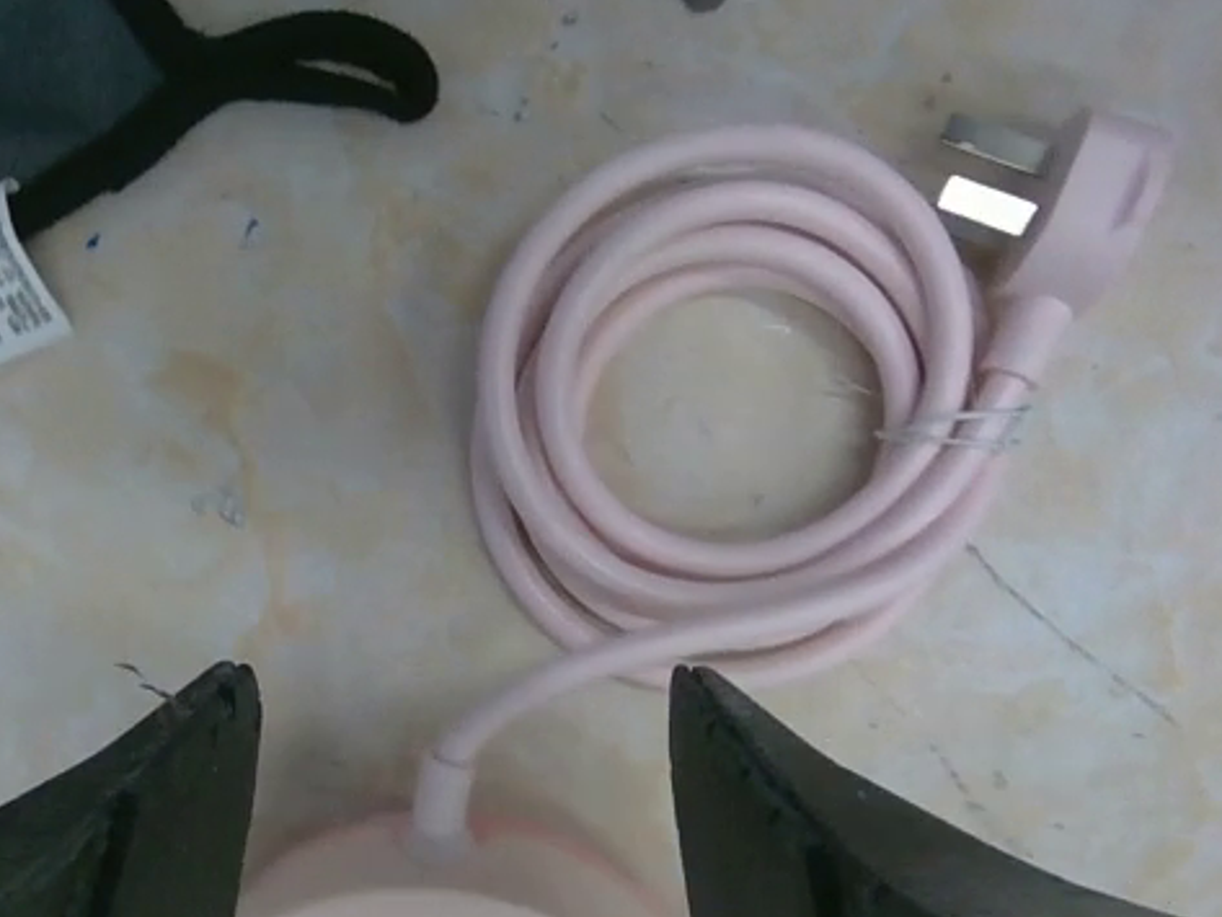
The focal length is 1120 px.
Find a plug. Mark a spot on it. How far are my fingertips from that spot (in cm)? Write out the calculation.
Where the fingertips would meet: at (462, 698), depth: about 14.9 cm
Plug: at (1094, 176), depth: about 18.9 cm
Forward = object depth - fingertip depth = 18.9 - 14.9 = 4.0 cm
Right of the fingertips: about 10.8 cm
Down from the fingertips: about -8.3 cm
Distance = sqrt(forward^2 + right^2 + down^2) = sqrt(4.0^2 + 10.8^2 + (-8.3)^2) = 14.2 cm
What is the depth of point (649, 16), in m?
0.223
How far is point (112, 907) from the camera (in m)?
0.095
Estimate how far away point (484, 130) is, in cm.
22.8
